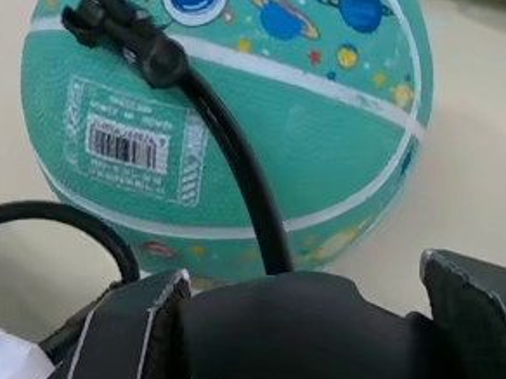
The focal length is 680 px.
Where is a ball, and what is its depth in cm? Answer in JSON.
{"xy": [286, 0], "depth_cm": 22.2}
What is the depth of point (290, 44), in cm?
22.0
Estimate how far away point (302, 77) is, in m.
0.22
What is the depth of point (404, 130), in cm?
24.9
